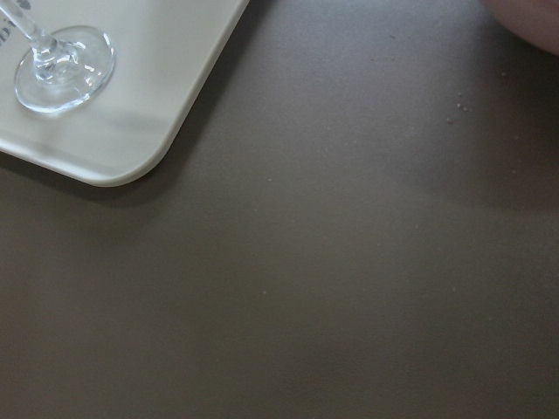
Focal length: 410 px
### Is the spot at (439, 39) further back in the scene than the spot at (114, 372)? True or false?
true

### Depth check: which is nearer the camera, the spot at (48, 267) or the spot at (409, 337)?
spot at (409, 337)

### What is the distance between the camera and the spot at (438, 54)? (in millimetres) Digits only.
221

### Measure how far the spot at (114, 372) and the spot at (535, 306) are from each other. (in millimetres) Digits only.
180

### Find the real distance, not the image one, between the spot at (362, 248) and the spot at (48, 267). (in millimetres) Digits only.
157

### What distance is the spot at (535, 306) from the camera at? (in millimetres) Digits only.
164

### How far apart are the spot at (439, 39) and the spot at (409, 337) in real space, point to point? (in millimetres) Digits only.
161

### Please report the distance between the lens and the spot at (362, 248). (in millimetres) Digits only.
185

